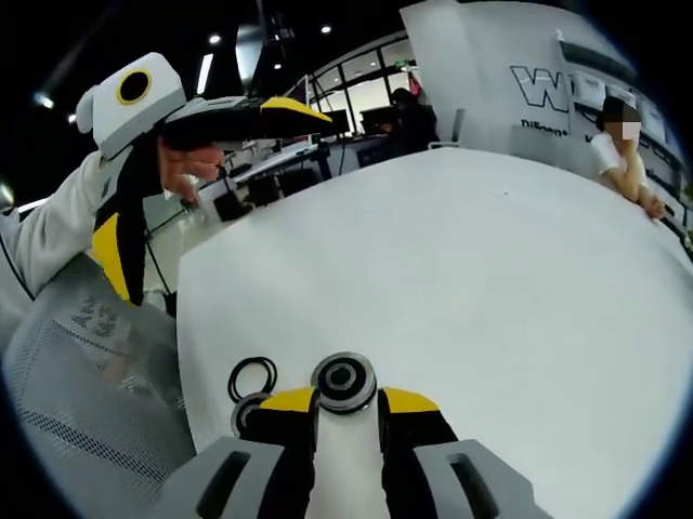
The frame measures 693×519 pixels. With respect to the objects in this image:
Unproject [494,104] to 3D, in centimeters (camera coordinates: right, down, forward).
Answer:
(128.3, -151.3, 128.7)

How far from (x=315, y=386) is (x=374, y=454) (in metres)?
0.058

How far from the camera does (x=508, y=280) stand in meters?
0.189

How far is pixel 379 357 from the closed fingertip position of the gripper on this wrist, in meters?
0.041

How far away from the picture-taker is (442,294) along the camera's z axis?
197 mm

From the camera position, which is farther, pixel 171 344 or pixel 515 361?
pixel 171 344

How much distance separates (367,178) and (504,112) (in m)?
1.899

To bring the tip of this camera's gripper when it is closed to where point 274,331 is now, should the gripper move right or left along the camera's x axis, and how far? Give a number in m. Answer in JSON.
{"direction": "left", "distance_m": 0.074}

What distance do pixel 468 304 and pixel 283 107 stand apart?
0.206 meters

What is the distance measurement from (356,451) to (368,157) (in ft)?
6.692

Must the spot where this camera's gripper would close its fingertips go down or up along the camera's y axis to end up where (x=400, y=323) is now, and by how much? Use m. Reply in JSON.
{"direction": "up", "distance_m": 0.022}

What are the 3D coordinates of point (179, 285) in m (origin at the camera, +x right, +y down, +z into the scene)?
(-0.303, 0.019, 0.328)

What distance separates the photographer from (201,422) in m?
0.132

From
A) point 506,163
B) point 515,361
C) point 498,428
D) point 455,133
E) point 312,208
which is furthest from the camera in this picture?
point 455,133

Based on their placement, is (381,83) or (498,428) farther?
(381,83)

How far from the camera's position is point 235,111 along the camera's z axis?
109 millimetres

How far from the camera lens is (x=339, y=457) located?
0.351 feet

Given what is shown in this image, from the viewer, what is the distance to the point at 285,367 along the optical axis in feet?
0.558

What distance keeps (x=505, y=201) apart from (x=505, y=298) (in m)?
0.256

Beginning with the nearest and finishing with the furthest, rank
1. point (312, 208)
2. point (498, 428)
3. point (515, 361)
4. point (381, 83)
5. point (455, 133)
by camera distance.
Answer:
1. point (498, 428)
2. point (515, 361)
3. point (312, 208)
4. point (455, 133)
5. point (381, 83)

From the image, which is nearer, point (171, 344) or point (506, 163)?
point (171, 344)

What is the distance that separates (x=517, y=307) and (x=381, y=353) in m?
0.128

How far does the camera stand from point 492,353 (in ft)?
0.456

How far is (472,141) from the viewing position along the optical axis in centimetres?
164.9

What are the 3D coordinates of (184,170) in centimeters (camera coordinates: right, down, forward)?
(-14.6, -9.3, 14.9)

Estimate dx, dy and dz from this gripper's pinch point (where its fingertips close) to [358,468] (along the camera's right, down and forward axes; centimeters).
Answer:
(0.2, 5.2, -2.6)

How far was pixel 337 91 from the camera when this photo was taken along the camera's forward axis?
301.3 centimetres
